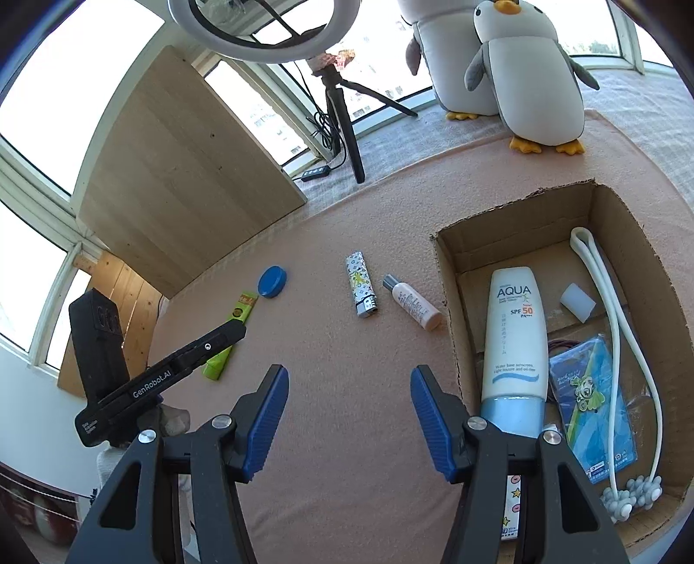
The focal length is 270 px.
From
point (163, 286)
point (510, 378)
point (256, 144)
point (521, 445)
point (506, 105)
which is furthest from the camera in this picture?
point (163, 286)

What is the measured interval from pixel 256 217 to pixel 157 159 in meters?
0.25

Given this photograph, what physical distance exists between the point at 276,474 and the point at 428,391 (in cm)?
25.7

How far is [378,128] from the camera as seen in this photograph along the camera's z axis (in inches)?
17.59

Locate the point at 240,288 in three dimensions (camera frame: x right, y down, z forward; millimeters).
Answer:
(-192, -22, 452)

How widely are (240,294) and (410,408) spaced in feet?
1.16

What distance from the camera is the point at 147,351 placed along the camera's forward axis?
637 mm

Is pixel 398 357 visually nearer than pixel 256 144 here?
Yes

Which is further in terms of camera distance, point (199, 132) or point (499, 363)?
point (199, 132)

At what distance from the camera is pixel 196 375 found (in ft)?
1.40

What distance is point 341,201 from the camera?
15.55 inches

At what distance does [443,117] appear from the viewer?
1.190ft

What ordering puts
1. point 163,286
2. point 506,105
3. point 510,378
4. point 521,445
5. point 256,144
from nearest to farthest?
point 521,445 → point 510,378 → point 506,105 → point 256,144 → point 163,286

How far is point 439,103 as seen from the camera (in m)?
0.35

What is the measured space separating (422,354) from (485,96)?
375 millimetres

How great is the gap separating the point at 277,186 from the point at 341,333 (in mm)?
296

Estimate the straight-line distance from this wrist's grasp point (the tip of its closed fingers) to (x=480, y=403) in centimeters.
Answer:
10.9

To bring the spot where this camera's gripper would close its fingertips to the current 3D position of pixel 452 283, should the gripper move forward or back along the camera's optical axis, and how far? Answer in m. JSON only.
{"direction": "forward", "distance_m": 0.076}

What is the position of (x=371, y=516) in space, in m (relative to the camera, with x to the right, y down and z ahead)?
(0.021, 0.193, 0.183)

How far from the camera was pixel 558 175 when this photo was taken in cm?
21.2

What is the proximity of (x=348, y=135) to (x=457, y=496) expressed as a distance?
0.46 meters

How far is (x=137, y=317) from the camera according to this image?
0.64m

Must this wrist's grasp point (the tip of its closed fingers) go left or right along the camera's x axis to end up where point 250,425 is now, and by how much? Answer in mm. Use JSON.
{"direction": "left", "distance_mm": 32}

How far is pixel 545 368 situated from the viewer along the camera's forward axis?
13.4 cm

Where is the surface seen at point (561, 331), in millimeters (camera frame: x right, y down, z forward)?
(171, 24, 164)

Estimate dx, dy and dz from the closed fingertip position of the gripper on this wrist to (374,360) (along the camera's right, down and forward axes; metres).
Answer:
(0.025, 0.020, 0.125)

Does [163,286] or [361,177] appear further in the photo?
[163,286]
